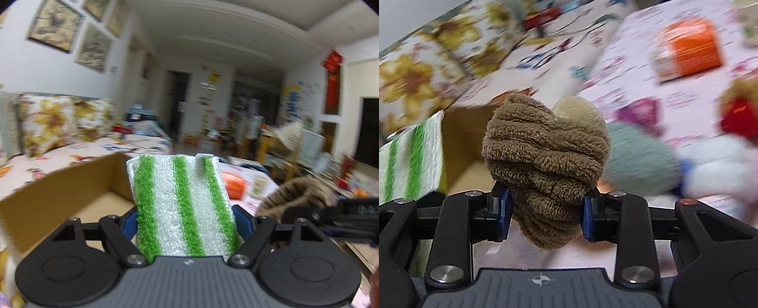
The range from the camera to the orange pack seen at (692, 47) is 42cm.
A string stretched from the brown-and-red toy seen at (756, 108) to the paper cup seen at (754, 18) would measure 23cm.
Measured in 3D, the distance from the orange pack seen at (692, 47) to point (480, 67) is 108cm.
